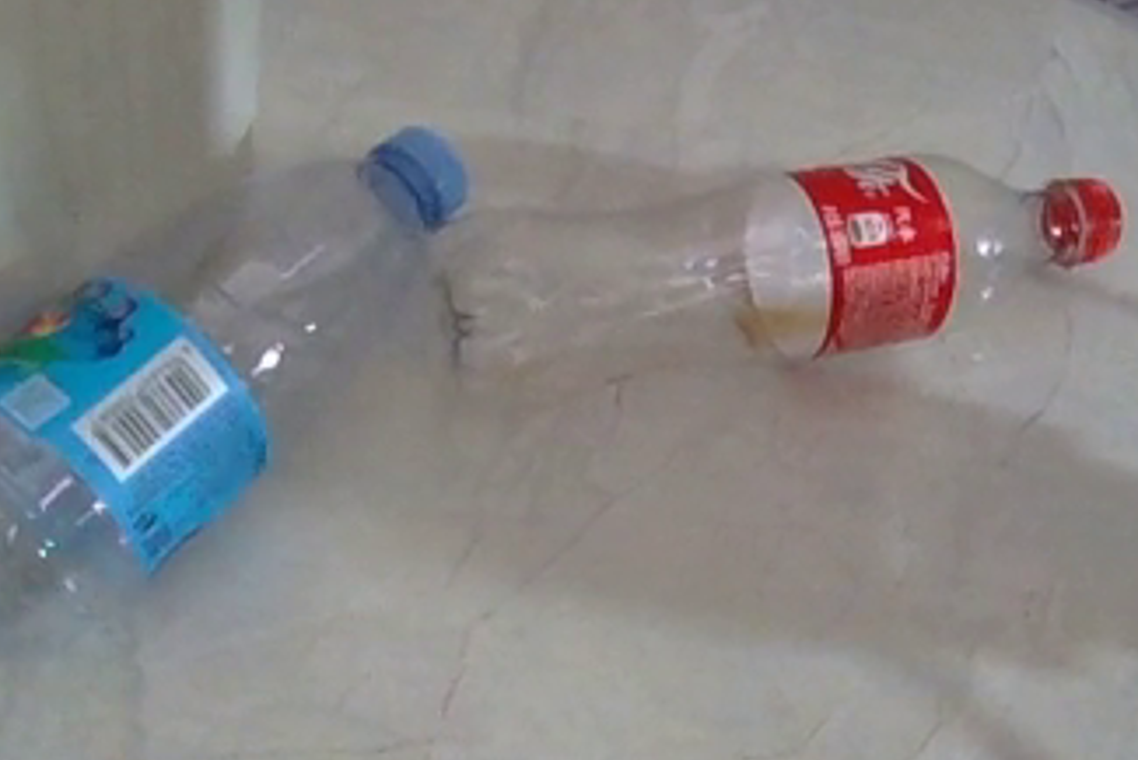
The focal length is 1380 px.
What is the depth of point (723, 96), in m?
0.540
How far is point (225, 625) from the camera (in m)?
0.381
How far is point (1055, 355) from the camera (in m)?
0.495
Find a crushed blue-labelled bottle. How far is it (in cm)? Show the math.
Position in the image: (141, 404)
Opposite edges: (109, 275), (261, 472)
Apparent span = √((261 - 109)² + (472 - 275)²) = 249 px
True span ≈ 6.4 cm
Depth = focal length × true span / apparent span = 1380 × 6.4 / 249 = 35.5 cm
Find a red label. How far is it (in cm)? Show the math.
Position in the image: (887, 229)
Opposite edges: (869, 161), (894, 341)
Apparent span = √((894 - 869)² + (341 - 161)²) = 182 px
True span ≈ 5.8 cm
Depth = focal length × true span / apparent span = 1380 × 5.8 / 182 = 44.0 cm
